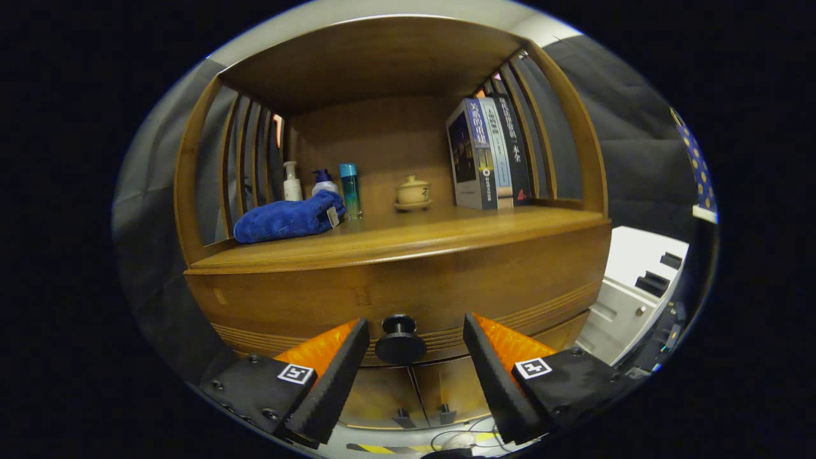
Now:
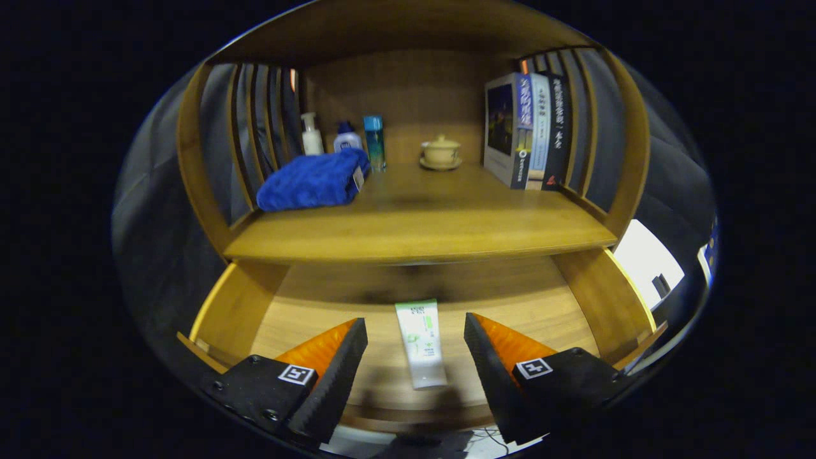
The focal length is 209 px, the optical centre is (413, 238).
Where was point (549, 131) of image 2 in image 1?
[506, 147]
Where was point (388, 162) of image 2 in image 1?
[364, 211]
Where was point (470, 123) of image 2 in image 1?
[438, 166]
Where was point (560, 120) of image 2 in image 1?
[512, 134]
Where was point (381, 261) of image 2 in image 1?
[342, 262]
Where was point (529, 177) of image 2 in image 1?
[498, 195]
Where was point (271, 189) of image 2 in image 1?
[249, 220]
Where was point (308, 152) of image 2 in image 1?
[288, 198]
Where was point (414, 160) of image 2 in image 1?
[389, 206]
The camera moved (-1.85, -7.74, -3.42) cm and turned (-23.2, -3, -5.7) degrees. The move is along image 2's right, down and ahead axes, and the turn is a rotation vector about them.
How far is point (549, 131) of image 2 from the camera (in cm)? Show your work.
Match in image 1: (506, 147)
Lens distortion: too large to triangulate
Estimated depth ≈ 25.3 cm
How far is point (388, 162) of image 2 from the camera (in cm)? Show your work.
Match in image 1: (364, 211)
Lens distortion: too large to triangulate
Estimated depth ≈ 49.4 cm
